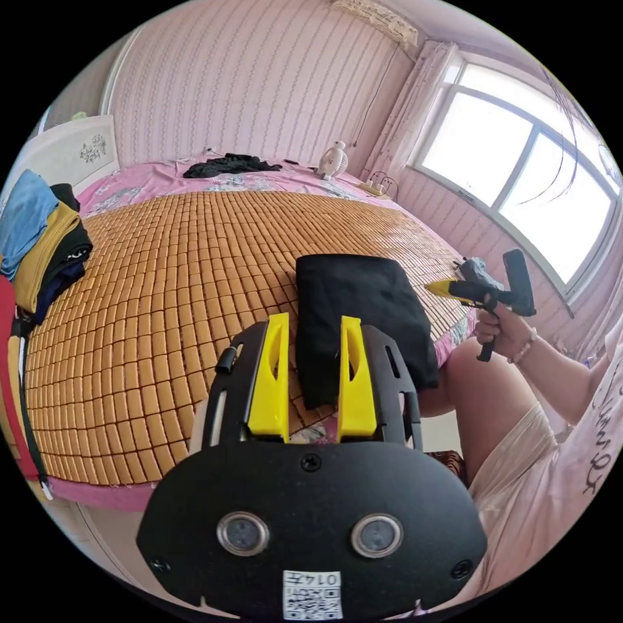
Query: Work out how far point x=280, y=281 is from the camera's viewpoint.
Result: approx. 42.4 centimeters
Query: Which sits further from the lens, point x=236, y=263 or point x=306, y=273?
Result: point x=236, y=263
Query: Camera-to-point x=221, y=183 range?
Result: approx. 80.1 centimeters
